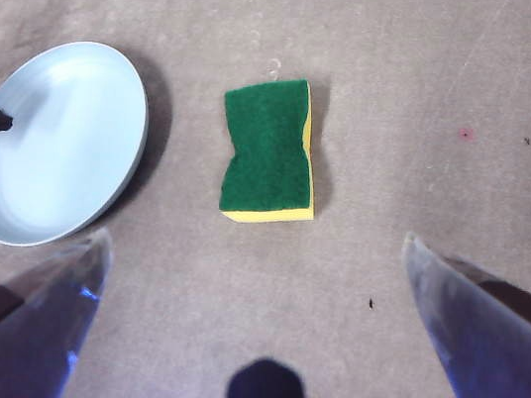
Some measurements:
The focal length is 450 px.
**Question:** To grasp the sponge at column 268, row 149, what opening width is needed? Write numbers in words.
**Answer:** Two inches

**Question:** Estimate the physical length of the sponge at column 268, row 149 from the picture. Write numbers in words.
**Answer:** Four inches

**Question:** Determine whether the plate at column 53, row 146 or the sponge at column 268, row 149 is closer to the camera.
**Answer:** The sponge

